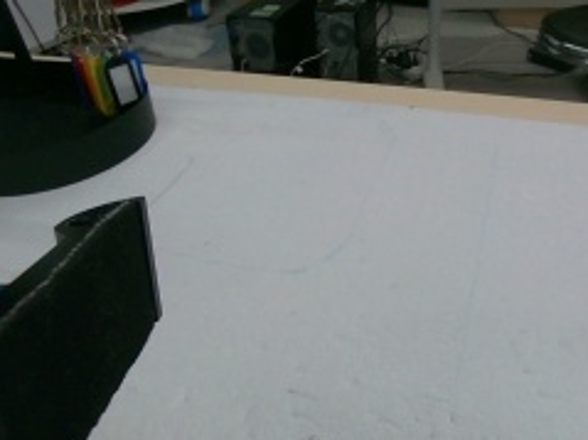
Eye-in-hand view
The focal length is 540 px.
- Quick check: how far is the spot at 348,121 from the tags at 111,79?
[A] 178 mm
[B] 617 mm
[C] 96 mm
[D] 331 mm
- A
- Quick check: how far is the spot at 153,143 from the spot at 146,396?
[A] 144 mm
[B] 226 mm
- B
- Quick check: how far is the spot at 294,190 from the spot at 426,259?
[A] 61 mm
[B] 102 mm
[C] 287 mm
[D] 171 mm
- B
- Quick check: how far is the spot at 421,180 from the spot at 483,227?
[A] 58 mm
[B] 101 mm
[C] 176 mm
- A
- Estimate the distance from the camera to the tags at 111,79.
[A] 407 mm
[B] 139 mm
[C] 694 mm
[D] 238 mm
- A
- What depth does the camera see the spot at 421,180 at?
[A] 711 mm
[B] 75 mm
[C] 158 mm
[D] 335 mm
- D
